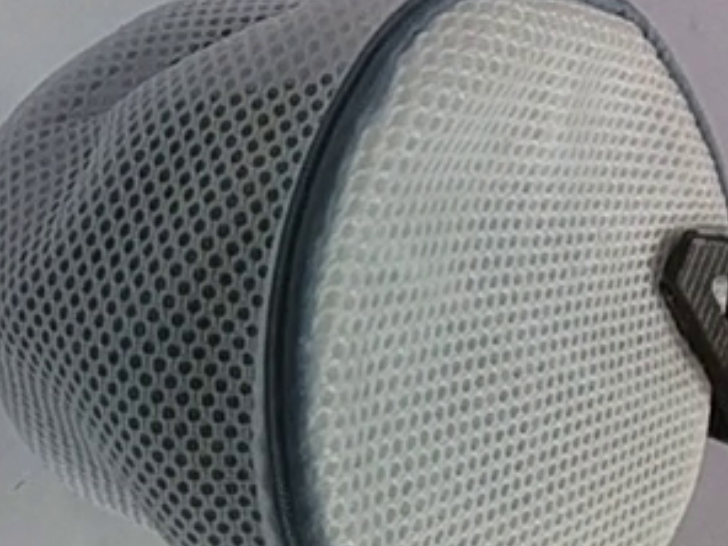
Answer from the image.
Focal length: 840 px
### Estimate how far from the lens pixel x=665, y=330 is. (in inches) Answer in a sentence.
It's roughly 8.4 inches from the lens.

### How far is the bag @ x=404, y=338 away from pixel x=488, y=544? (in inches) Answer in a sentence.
They're about 2.0 inches apart.

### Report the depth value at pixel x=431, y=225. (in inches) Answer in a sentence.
It's roughly 6.1 inches from the lens.

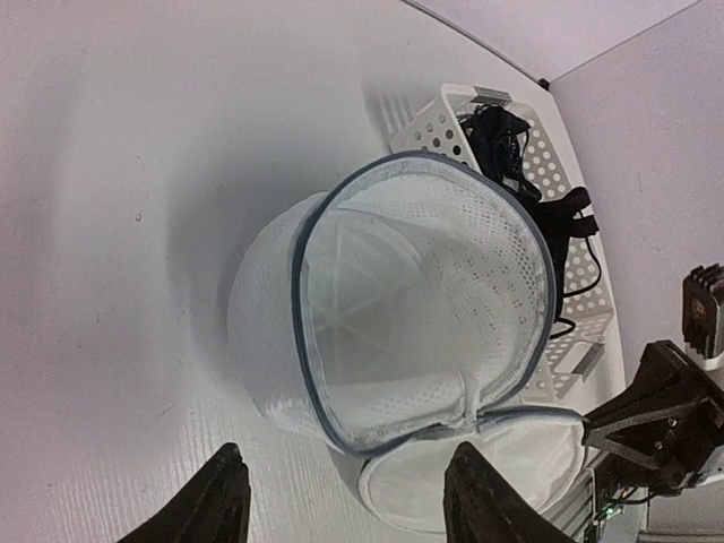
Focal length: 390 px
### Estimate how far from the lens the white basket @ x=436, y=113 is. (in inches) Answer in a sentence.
It's roughly 11.8 inches from the lens.

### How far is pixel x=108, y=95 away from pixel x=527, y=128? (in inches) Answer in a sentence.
They're about 16.0 inches apart.

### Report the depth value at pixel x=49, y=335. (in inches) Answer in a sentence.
It's roughly 6.6 inches from the lens.

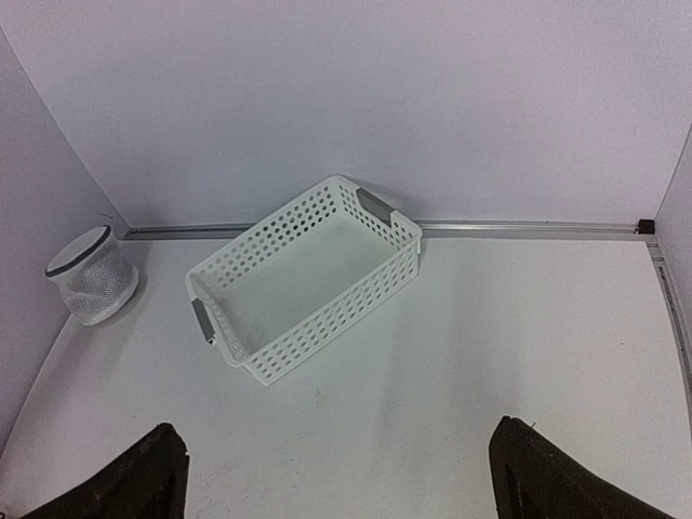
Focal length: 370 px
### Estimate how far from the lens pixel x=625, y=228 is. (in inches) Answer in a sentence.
It's roughly 19.5 inches from the lens.

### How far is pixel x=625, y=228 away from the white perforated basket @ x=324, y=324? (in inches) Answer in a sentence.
They're about 20.4 inches apart.

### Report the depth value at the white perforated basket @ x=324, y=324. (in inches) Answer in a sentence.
It's roughly 18.2 inches from the lens.

